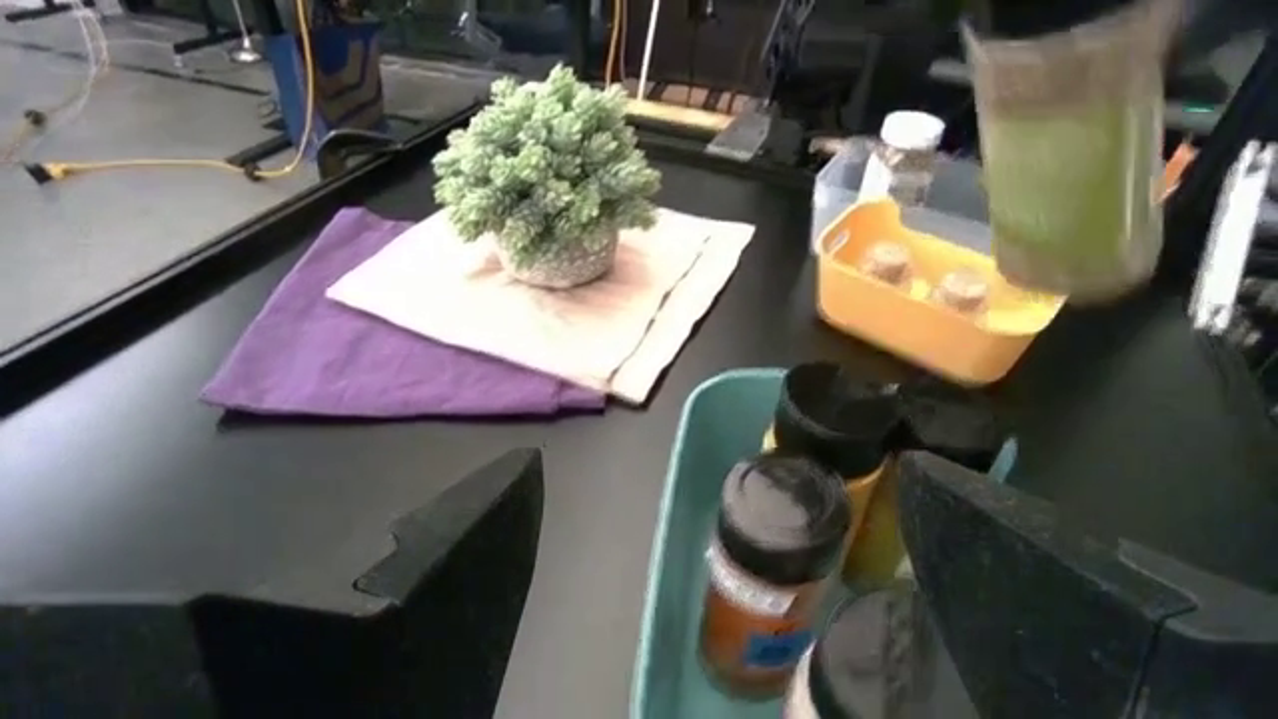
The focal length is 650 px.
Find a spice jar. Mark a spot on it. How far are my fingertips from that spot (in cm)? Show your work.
Where the fingertips would meet: pixel (704, 479), depth ≈ 11.0 cm
Spice jar: pixel (773, 550), depth ≈ 20.5 cm
Forward = object depth − fingertip depth = 20.5 − 11.0 = 9.5 cm
Right of the fingertips ≈ 3.1 cm
Down from the fingertips ≈ 3.9 cm
Distance = √(forward² + right² + down²) = √(9.5² + 3.1² + 3.9²) = 10.7 cm
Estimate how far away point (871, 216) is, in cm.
49.5
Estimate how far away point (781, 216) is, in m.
0.615
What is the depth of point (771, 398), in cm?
30.9
